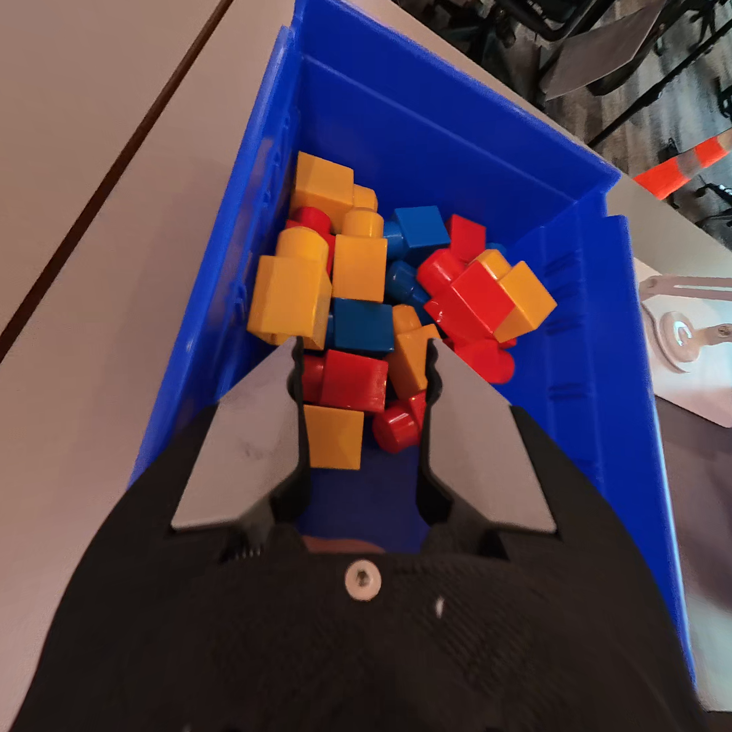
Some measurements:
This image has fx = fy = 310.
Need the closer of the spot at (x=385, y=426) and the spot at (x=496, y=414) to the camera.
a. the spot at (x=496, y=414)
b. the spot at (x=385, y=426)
a.
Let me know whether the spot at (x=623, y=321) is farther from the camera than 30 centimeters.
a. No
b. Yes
a.
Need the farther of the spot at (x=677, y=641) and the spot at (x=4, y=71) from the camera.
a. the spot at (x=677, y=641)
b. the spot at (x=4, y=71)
b.
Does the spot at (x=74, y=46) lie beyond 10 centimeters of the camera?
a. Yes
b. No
a.
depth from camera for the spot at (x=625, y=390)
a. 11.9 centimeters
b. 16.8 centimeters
b.
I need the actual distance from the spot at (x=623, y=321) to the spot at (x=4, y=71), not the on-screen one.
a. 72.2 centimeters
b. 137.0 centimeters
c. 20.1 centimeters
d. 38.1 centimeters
d.
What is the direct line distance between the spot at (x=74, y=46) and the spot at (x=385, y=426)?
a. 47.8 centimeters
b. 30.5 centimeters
b.
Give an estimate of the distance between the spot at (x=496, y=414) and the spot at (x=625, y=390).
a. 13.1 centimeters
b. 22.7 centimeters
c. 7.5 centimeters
a.
